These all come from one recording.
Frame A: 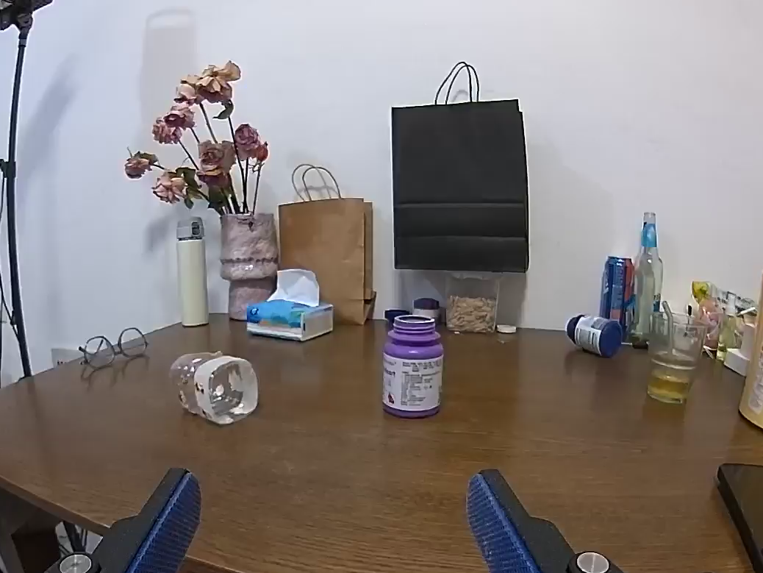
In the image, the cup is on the right.
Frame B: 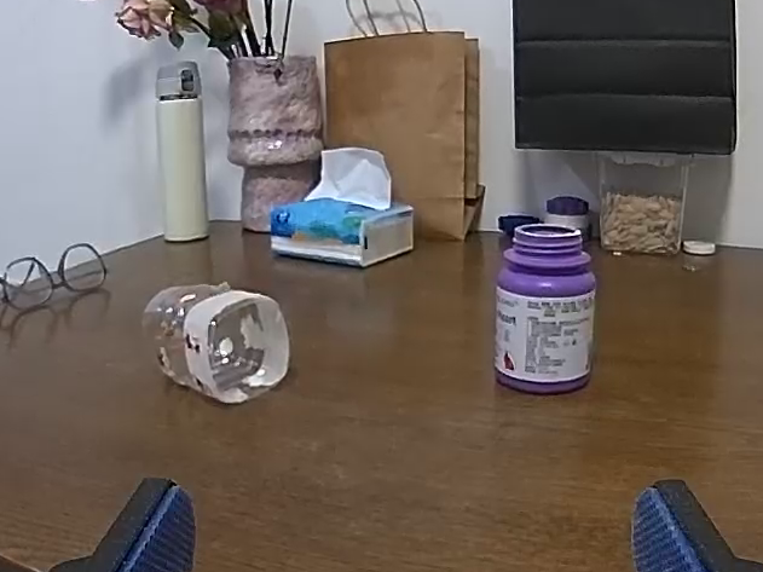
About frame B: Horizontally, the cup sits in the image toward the left.
